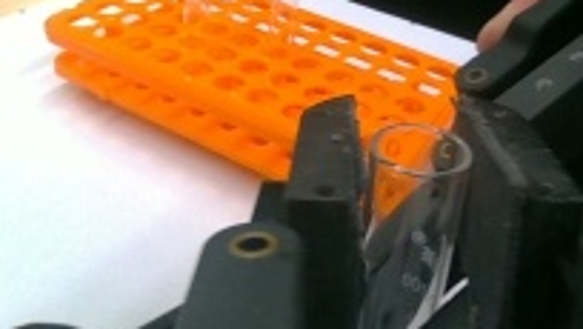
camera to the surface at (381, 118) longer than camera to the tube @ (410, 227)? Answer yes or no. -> Yes
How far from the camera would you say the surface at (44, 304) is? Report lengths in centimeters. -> Around 28.3 centimeters
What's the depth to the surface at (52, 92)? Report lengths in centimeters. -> Around 40.8 centimeters
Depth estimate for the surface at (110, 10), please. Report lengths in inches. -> Around 16.0 inches
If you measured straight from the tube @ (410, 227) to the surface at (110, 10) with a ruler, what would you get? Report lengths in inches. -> Around 14.1 inches
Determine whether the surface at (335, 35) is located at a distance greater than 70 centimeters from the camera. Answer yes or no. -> No
